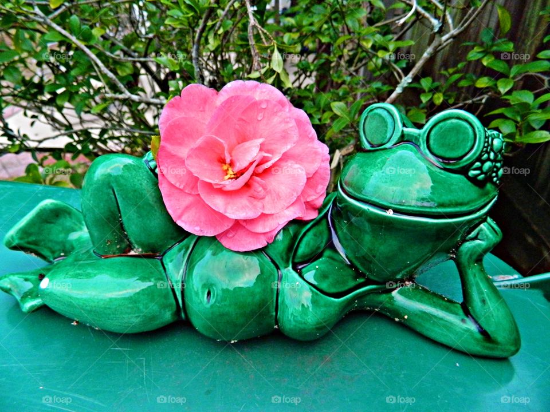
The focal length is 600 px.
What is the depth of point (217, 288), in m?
0.339
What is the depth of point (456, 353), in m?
0.365
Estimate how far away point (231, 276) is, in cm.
33.9
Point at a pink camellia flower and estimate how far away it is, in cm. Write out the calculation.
Pixel: (239, 163)
Edge pixels: (158, 122), (320, 204)
Apparent size = sqrt((320 - 158)^2 + (204 - 122)^2) = 182 px
True size ≈ 10.0 cm
Distance = focal length * true size / apparent size = 600 * 10.0 / 182 = 33.0 cm
